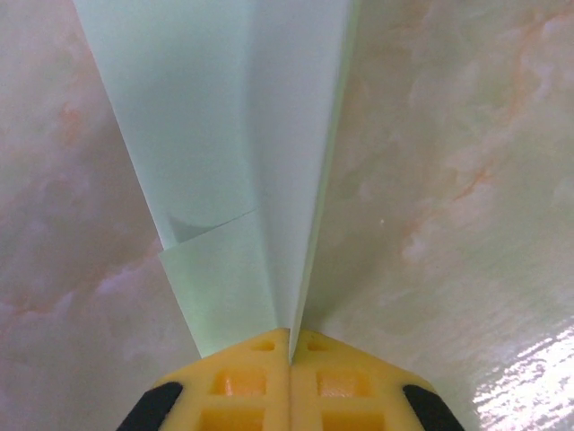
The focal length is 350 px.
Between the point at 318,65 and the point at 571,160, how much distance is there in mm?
71

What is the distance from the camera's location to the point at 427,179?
0.308ft

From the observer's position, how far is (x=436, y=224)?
3.64 inches

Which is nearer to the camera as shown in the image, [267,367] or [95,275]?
[267,367]

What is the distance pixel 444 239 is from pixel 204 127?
0.076 m

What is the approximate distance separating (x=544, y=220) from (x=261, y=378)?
7.8cm

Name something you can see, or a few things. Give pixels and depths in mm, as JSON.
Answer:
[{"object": "marbled table", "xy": [466, 180], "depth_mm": 92}, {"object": "paper plane", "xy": [242, 136], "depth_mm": 104}]

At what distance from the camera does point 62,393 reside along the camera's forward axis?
11.3 cm

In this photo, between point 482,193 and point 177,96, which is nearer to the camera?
point 482,193

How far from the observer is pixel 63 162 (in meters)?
0.121

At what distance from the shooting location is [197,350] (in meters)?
0.104

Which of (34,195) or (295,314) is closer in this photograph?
(295,314)

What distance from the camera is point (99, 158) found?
0.117 metres

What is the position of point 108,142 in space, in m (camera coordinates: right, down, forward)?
(-0.060, -0.024, 0.117)

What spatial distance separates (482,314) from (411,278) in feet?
0.062

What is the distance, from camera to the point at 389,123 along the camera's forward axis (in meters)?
0.097

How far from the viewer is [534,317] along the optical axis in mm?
86

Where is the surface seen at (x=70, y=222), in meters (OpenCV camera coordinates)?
(-0.073, 0.002, 0.118)
